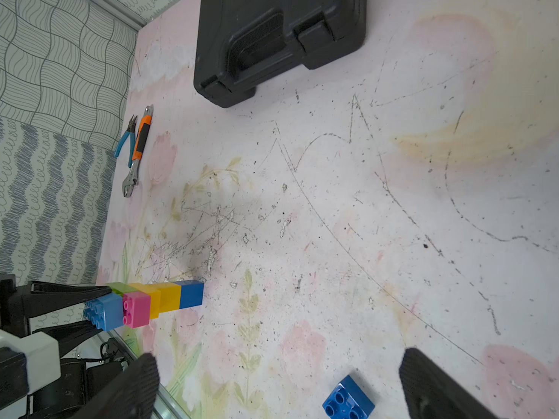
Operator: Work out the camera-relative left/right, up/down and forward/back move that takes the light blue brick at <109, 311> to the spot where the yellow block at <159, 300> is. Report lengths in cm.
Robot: right 4.0, then up 0.0, then forward 3.7
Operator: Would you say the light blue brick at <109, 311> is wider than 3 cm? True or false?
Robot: true
